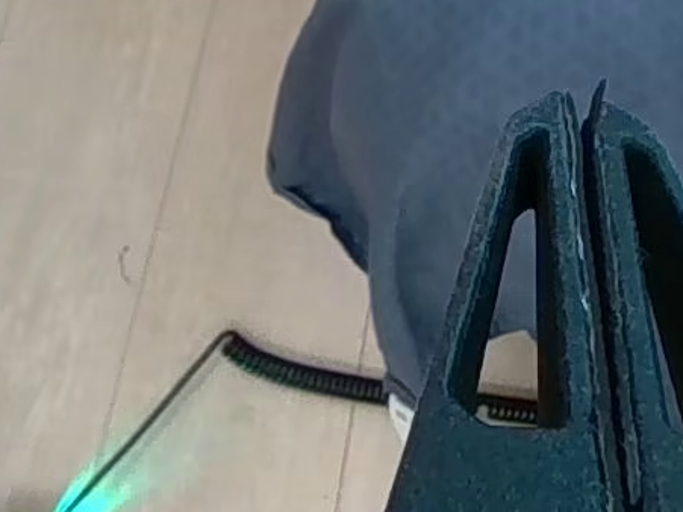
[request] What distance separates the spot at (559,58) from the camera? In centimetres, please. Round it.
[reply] 27cm
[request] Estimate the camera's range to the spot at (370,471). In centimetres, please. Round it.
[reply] 93cm
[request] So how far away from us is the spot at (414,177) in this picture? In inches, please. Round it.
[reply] 12in
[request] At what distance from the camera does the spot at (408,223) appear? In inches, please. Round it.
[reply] 12in
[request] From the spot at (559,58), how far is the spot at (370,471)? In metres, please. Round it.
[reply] 0.71m
